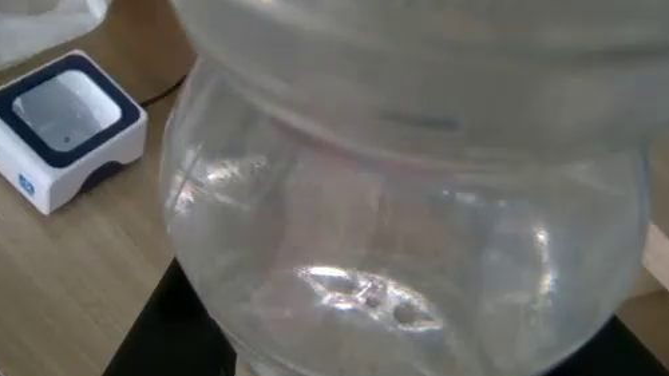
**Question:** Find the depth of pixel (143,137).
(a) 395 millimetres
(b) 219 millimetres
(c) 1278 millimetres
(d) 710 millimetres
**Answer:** (a)

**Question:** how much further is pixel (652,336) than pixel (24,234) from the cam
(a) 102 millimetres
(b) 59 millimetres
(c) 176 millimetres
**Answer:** (a)

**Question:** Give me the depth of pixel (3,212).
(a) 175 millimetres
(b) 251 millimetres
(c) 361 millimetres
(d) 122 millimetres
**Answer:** (c)

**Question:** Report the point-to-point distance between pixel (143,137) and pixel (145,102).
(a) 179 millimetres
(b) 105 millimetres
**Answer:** (b)

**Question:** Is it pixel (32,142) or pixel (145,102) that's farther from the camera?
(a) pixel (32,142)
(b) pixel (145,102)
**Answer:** (b)

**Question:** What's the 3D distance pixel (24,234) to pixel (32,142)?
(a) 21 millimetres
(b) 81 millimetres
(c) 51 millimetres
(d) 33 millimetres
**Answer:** (b)

